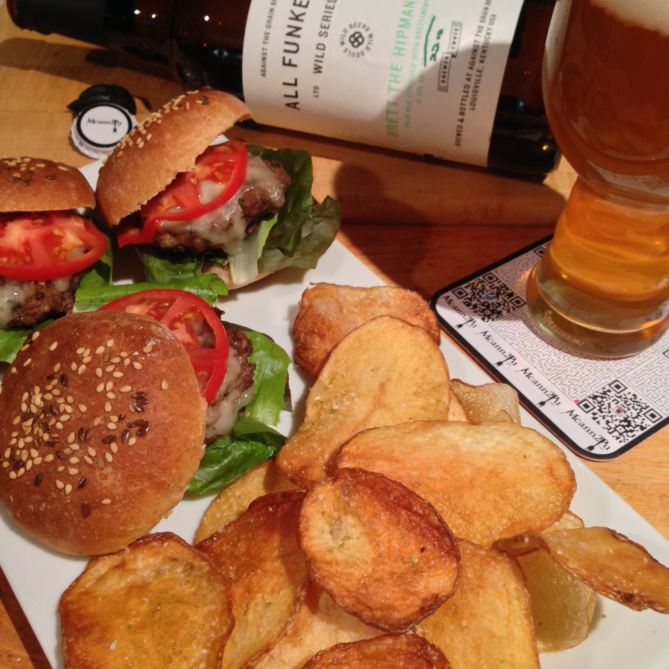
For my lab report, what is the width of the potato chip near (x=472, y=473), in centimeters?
Probably around 4.2 centimeters.
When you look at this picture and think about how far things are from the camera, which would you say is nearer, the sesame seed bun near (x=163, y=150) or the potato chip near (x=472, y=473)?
The potato chip is closest.
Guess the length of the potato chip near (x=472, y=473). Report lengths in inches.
I'd say 3.3 inches.
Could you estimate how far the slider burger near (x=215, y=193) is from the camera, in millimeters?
443 millimeters or so.
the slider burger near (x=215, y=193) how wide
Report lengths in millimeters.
Best guess: 89 millimeters.
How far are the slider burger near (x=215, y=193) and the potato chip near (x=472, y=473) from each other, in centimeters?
Looks like 18.0 centimeters.
